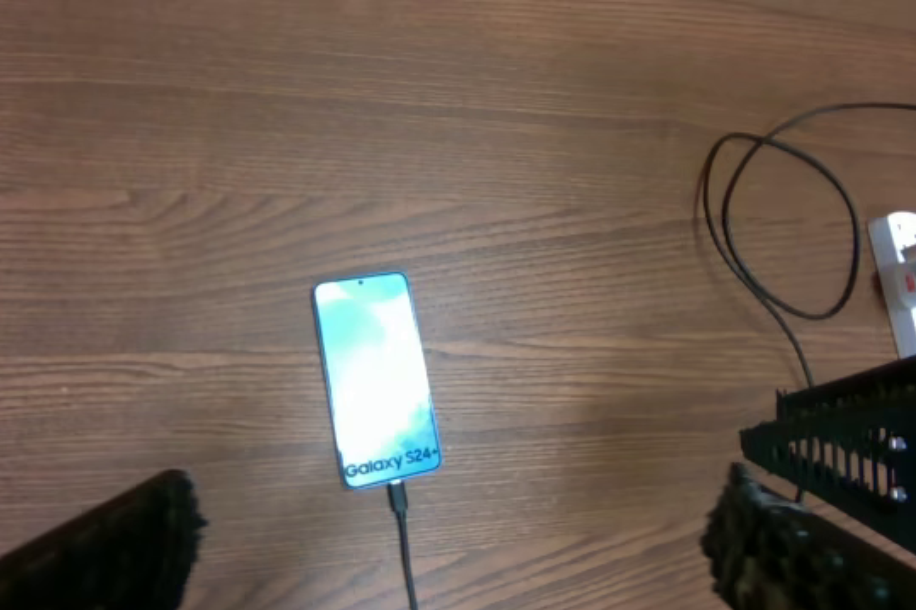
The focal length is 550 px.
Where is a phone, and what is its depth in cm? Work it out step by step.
Location: (366, 313)
Opposite edges: (360, 277), (393, 480)
Apparent size = sqrt((393 - 360)**2 + (480 - 277)**2) = 206 px
True size ~ 15.6 cm
Depth = focal length * true size / apparent size = 550 * 15.6 / 206 = 41.7 cm
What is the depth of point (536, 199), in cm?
50.2
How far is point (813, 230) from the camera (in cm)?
58.5
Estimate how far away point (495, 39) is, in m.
0.527
